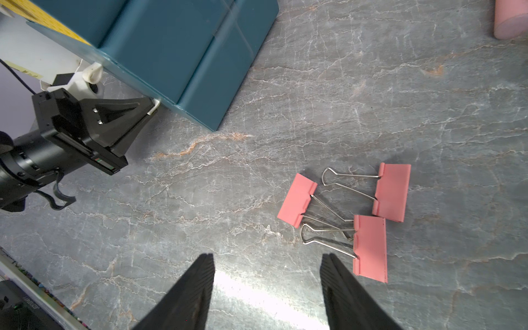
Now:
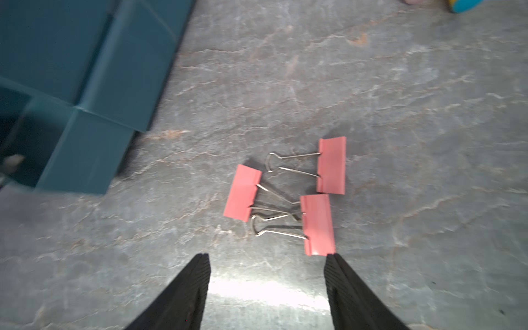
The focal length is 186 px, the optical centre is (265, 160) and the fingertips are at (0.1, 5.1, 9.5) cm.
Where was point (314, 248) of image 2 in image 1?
[363, 270]
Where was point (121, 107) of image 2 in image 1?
[205, 108]
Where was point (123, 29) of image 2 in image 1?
[219, 47]
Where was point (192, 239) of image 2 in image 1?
[243, 233]
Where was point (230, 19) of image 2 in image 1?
[303, 42]
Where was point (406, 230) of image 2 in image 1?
[472, 276]
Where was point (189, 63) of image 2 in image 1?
[261, 77]
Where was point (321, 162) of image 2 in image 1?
[379, 186]
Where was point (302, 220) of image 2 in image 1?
[353, 239]
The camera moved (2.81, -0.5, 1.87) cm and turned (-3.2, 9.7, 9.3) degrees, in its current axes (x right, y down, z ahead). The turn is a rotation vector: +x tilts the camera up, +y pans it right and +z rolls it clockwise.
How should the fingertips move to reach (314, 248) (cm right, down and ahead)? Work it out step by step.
In image 1: (363, 270)
Lens distortion: small
Without the rotation = (363, 270) rotated by (3.2, -9.7, -9.3) degrees = (337, 236)
Shift in x = 337 − 314 = 23 px
Pixels from centre = 337 − 265 = 72 px
Depth = (focal length × move right − pixels from centre × move ahead) / shift = (186 × 2.81 − 72 × 1.87) / 23 = (522.66 − 134.64) / 23 = 388.02 / 23 = 16.9 cm
Right of the camera ≈ 4.5 cm
Down from the camera ≈ 7.5 cm
From the fingertips = (right, down, depth) − fingertips = (4.5, 7.5, 16.9) − (0.1, 5.1, 9.5) = (4.4, 2.4, 7.4) cm
If I closed now, would that point be between the fingertips? no
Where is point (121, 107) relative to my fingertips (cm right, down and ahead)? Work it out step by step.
In image 1: (205, 108)
Lens distortion: small
Without the rotation = (205, 108) rotated by (3.2, -9.7, -9.3) degrees = (157, 106)
Shift in x = 157 − 121 = 36 px
Pixels from centre = 157 − 265 = -108 px
Depth = (focal length × move right − pixels from centre × move ahead) / shift = (186 × 2.81 − (-108) × 1.87) / 36 = (522.66 − (-201.96)) / 36 = 724.62 / 36 = 20.1 cm
Right of the camera ≈ -15.6 cm
Down from the camera ≈ -5.4 cm
From the fingertips = (right, down, depth) − fingertips = (-15.6, -5.4, 20.1) − (0.1, 5.1, 9.5) = (-15.7, -10.5, 10.6) cm
If I closed now, would that point be between the fingertips? no
